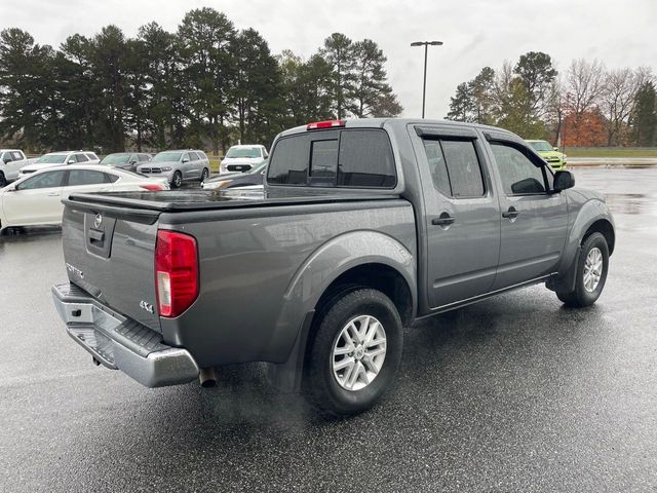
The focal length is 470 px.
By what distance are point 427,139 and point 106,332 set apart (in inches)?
102

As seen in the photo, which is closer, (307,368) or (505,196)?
(307,368)

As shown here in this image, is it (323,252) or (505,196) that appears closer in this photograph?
(323,252)

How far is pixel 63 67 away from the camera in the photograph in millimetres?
57125

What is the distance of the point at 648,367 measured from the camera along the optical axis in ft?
12.4

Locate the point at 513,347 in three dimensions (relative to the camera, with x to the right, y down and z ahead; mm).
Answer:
(1650, 900, 4227)

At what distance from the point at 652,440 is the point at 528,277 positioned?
1881 mm

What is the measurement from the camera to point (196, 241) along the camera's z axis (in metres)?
2.31

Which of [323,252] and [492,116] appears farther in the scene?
[492,116]

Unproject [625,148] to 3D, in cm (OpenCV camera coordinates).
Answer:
(4660, -1537, 7444)

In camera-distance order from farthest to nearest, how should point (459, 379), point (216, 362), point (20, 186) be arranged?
1. point (20, 186)
2. point (459, 379)
3. point (216, 362)

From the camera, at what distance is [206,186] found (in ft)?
42.0

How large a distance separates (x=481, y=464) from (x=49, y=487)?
7.41ft

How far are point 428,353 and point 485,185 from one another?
1514 millimetres

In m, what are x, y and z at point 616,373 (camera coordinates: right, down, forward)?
(2.23, 0.98, 3.68)

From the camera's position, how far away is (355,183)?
3.74 meters

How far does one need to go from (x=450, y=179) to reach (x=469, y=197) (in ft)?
0.76

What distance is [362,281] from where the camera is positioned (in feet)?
10.8

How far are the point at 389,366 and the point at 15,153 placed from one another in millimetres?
30216

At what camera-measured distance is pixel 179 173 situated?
904 inches

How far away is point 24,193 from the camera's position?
1042cm

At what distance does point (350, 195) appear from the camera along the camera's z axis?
10.6 ft

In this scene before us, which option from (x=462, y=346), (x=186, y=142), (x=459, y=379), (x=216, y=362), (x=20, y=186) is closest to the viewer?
(x=216, y=362)
